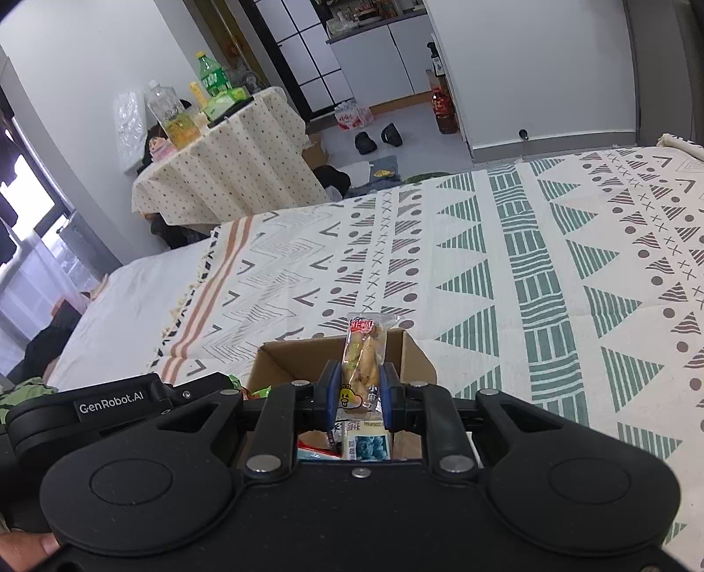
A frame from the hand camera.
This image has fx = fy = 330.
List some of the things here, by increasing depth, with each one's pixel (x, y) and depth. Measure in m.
1. brown cardboard box: [276, 363]; 0.326 m
2. green plastic bottle: [212, 75]; 0.791 m
3. white plastic bag: [129, 108]; 1.233 m
4. red-brown bottle: [442, 106]; 1.609 m
5. black shoe: [390, 135]; 1.830 m
6. white cabinet: [411, 36]; 1.906 m
7. black shoe: [364, 144]; 1.925 m
8. brown cardboard box: [315, 156]; 1.956 m
9. white cabinet: [372, 67]; 2.163 m
10. white plastic bag: [349, 115]; 2.294 m

